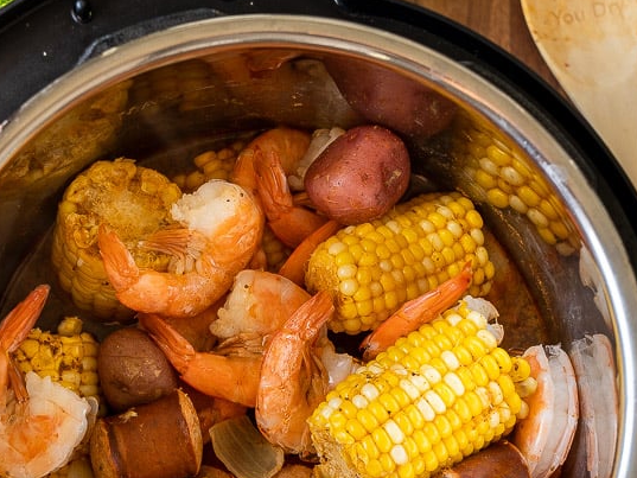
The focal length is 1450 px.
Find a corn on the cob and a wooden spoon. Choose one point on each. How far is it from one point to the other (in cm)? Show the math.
Corn on the cob: pixel (416, 410), depth ≈ 52.9 cm
Wooden spoon: pixel (594, 27), depth ≈ 61.4 cm
Gap across the image ≈ 18.1 cm
Depth gap = 61.4 − 52.9 = 8.5 cm
Total distance = √(gap across the image² + depth gap²) = √(18.1² + 8.5²) = 20.0 cm
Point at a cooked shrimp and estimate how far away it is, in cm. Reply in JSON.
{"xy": [20, 406], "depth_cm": 53.2}
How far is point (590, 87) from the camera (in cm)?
61.1
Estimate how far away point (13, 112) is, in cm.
49.8
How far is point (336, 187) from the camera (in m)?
0.549
